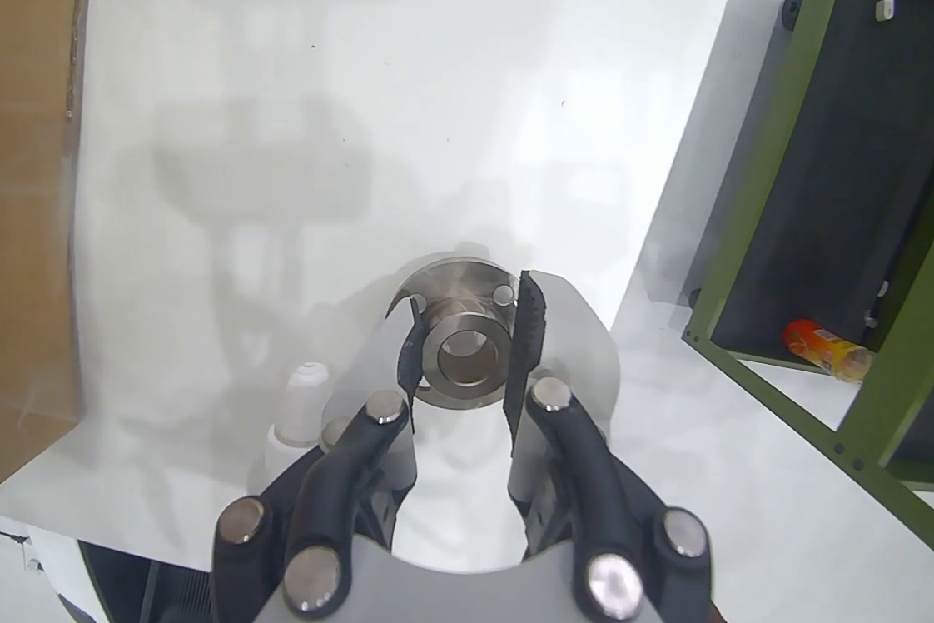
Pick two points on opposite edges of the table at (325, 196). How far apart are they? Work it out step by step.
Physical span ≈ 20.6 cm
Opposite edges: (79, 149), (637, 256)
Apparent span = √((637 − 79)² + (256 − 149)²) = 568 px
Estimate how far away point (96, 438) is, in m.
0.180
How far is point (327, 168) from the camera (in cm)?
13.8
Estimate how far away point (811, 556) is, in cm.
104.8
